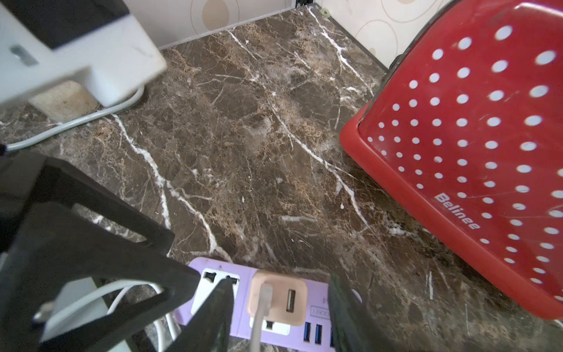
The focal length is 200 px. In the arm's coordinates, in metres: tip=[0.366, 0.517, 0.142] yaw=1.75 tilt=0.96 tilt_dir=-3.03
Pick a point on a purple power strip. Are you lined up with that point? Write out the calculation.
Purple power strip: pixel (243, 274)
Going straight down, the gripper lands at: (275, 287)
Gap right in the image ≈ -0.026 m
Gap up in the image ≈ 0.009 m
Image right, in the arm's axes = (cos(yaw), sin(yaw)) = (cos(1.75), sin(1.75)) = (-0.178, 0.984)
Image up, in the arm's axes = (-sin(yaw), cos(yaw)) = (-0.984, -0.178)
Move = gap right × image right + gap up × image up = -0.026 × (-0.178, 0.984) + 0.009 × (-0.984, -0.178) = (-0.004, -0.027) m
Goal = tip + move = (0.366, 0.517) + (-0.004, -0.027) = (0.362, 0.490) m
Length of the move = √((-0.004)² + (-0.027)²) = 0.027 m
Lined up (within 0.02 m)? 0.027 ≥ 0.02, so no
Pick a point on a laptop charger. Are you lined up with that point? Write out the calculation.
Laptop charger: pixel (277, 299)
Going straight down, the gripper lands at: (275, 287)
Gap right in the image ≈ 0.002 m
Gap up in the image ≈ -0.006 m
Image right, in the arm's axes = (cos(yaw), sin(yaw)) = (cos(1.75), sin(1.75)) = (-0.178, 0.984)
Image up, in the arm's axes = (-sin(yaw), cos(yaw)) = (-0.984, -0.178)
Move = gap right × image right + gap up × image up = 0.002 × (-0.178, 0.984) + (-0.006) × (-0.984, -0.178) = (0.006, 0.003) m
Goal = tip + move = (0.366, 0.517) + (0.006, 0.003) = (0.372, 0.520) m
Length of the move = √(0.006² + 0.003²) = 0.007 m
Lined up (within 0.02 m)? 0.007 < 0.02, so yes
